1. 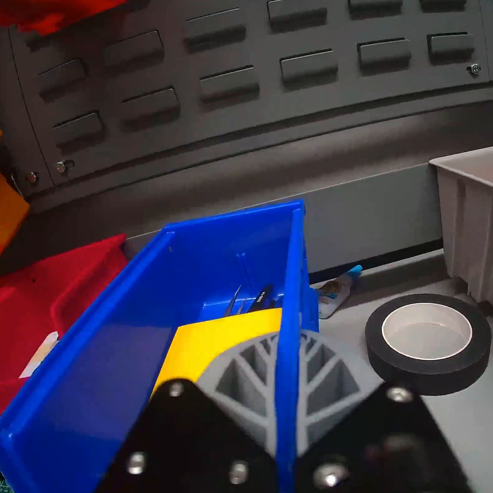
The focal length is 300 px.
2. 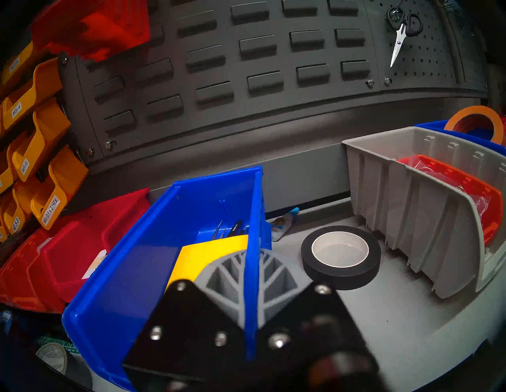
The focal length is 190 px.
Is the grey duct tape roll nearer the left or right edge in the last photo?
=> right
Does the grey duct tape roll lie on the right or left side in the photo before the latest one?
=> right
